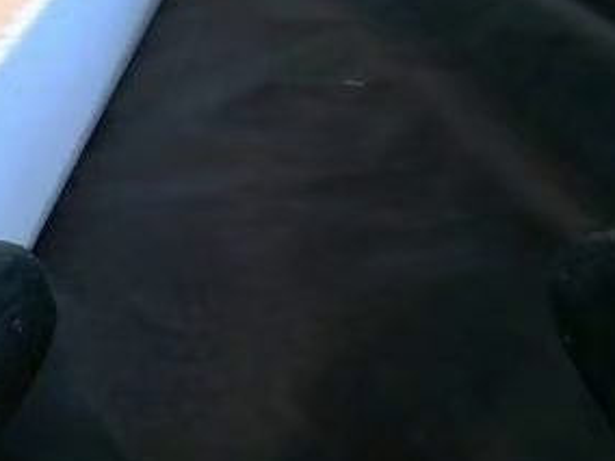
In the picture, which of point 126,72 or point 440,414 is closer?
point 440,414

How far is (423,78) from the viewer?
0.186 metres

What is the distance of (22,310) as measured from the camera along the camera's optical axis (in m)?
0.084

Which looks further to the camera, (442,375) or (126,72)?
(126,72)

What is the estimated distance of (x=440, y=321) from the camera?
12.9 centimetres

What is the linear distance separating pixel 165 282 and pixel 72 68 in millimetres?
44

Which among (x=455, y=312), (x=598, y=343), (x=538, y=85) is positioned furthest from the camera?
(x=538, y=85)

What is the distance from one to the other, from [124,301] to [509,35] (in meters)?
0.114

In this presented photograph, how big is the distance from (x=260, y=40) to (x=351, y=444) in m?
0.114

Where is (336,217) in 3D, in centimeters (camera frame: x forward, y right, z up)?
(14.8, 0.5, 0.2)

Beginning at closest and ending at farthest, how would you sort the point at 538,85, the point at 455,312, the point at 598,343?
1. the point at 598,343
2. the point at 455,312
3. the point at 538,85

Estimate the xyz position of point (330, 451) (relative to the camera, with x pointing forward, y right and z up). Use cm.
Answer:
(11.2, 0.3, -2.7)

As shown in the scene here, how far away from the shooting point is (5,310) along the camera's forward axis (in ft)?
0.263

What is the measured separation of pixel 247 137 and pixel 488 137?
4.5 cm

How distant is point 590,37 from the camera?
19.7 centimetres

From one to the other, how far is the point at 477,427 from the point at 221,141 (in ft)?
0.249

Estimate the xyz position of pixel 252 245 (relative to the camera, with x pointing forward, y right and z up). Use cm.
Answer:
(14.2, -0.9, -0.2)

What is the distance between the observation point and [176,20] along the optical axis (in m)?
0.207

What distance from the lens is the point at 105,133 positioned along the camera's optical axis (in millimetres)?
168

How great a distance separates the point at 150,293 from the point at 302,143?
48mm

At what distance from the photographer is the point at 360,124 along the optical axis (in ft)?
0.563

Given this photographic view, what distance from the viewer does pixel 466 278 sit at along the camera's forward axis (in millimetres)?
136

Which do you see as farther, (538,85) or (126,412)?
(538,85)
